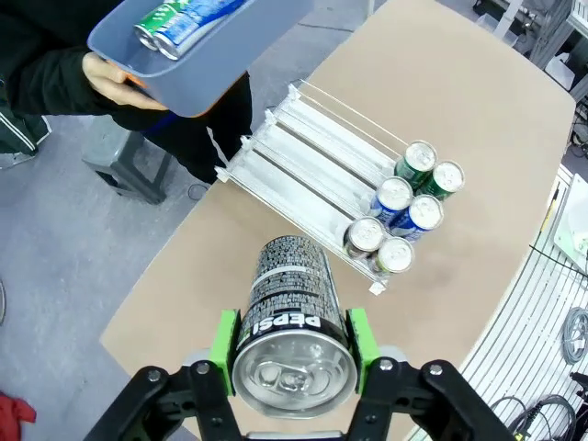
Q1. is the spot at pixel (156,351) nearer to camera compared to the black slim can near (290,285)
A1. Nope.

